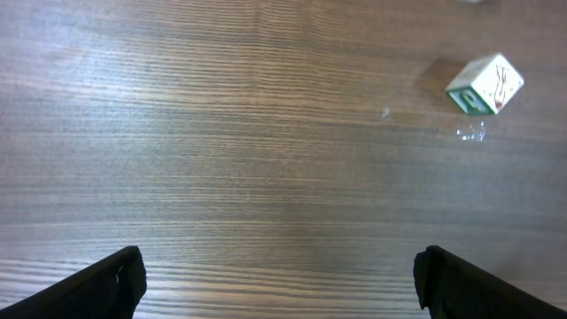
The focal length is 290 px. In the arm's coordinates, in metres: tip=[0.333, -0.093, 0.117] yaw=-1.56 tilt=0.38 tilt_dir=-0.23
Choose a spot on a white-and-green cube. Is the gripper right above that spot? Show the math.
White-and-green cube: pixel (487, 83)
Going straight down, the gripper lands at: (267, 189)
Gap right in the image ≈ 0.151 m
Gap up in the image ≈ 0.079 m
Image right, in the arm's axes = (cos(yaw), sin(yaw)) = (cos(-1.56), sin(-1.56)) = (0.011, -1.000)
Image up, in the arm's axes = (-sin(yaw), cos(yaw)) = (1.000, 0.011)
Move = gap right × image right + gap up × image up = 0.151 × (0.011, -1.000) + 0.079 × (1.000, 0.011) = (0.081, -0.150) m
New position = tip + move = (0.333, -0.093) + (0.081, -0.150) = (0.414, -0.243) m
Length of the move = √(0.081² + (-0.150)²) = 0.170 m
Lined up (within 0.02 m)? 0.170 ≥ 0.02, so no
